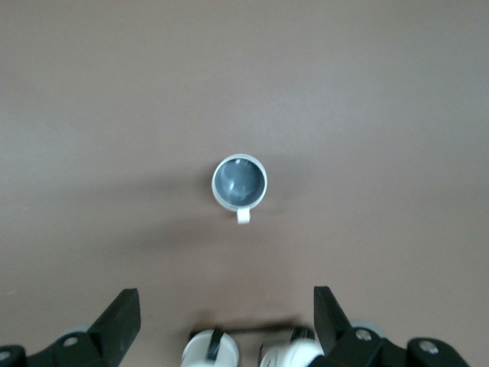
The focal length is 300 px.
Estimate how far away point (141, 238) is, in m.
0.548
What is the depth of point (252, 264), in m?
0.553
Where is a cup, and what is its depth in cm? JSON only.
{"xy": [240, 181], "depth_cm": 50.7}
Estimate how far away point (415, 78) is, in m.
0.500
